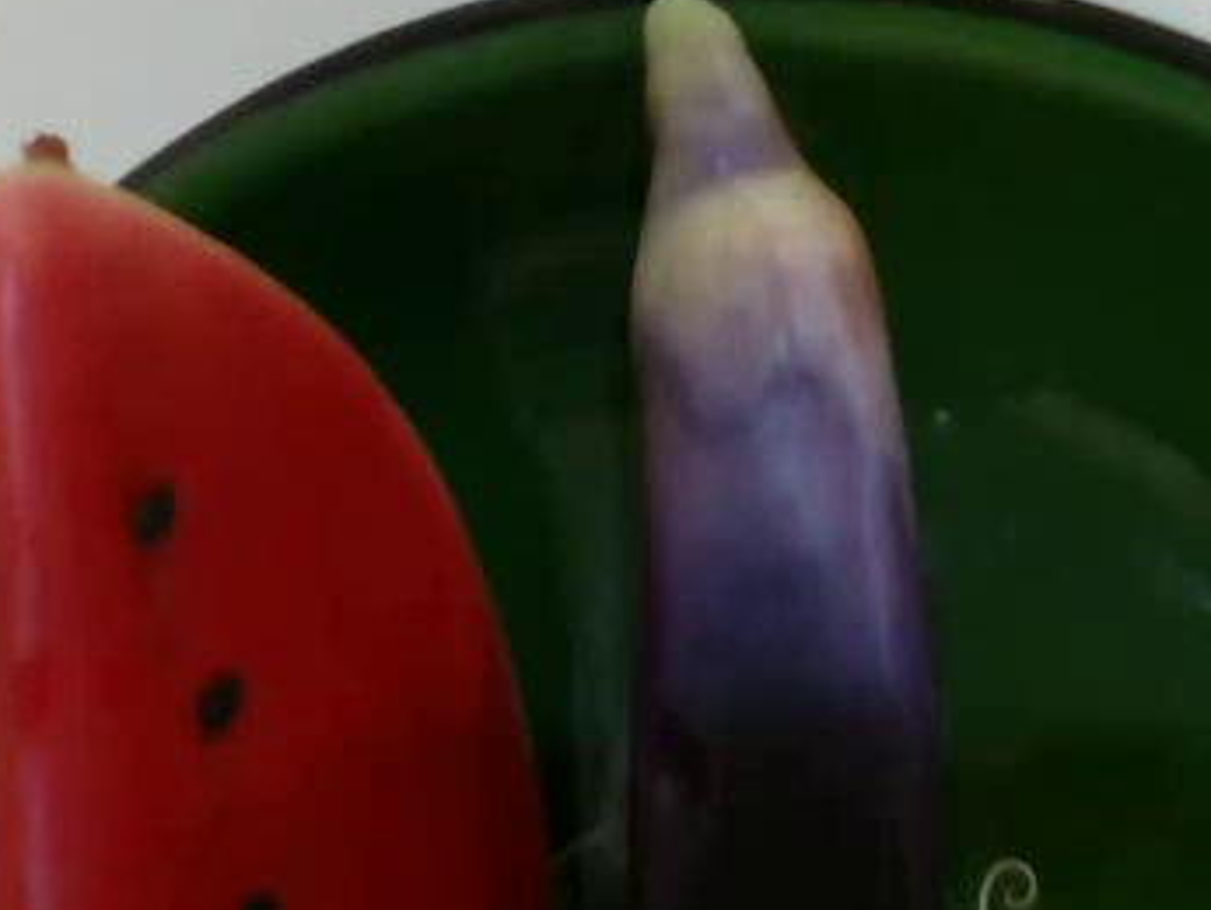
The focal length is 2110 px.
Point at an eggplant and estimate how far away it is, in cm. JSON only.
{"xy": [813, 806], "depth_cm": 18.9}
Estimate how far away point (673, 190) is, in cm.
20.1
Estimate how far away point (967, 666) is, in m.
0.233
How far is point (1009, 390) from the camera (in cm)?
23.1
